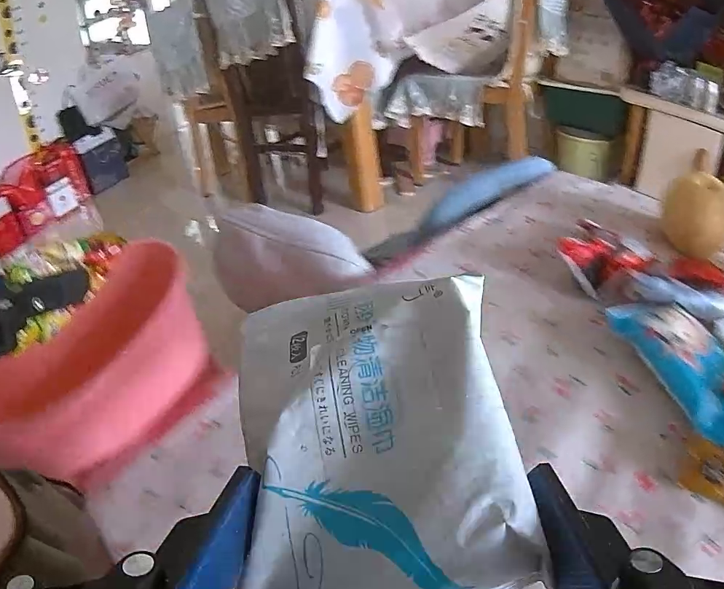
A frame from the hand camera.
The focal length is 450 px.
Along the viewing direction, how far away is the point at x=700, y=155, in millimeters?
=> It's 1006 mm away.
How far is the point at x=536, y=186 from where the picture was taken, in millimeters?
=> 474 mm or so.
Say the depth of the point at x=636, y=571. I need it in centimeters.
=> Approximately 5.8 cm.
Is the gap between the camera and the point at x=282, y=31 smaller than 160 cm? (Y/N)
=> Y.
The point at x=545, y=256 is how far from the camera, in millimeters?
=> The depth is 353 mm.
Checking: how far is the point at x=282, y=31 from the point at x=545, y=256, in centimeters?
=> About 109.6 cm.
